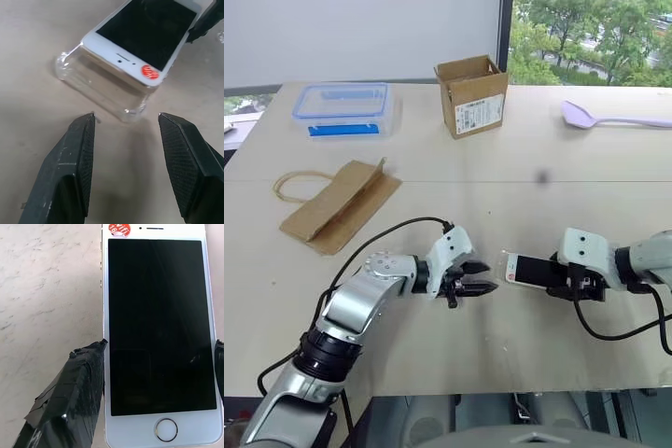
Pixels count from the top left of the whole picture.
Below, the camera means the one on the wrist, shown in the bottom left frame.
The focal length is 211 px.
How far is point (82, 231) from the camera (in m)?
0.119
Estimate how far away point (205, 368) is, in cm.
9.8
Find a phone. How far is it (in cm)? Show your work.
Position in the image: (159, 329)
Endpoints: (102, 331), (214, 327)
Span in the image = √((214 - 102)² + (331 - 327)²) = 112 px
Physical span ≈ 5.4 cm
Depth = focal length × physical span / span in the image = 211 × 5.4 / 112 = 10.2 cm
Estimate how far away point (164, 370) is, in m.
0.097
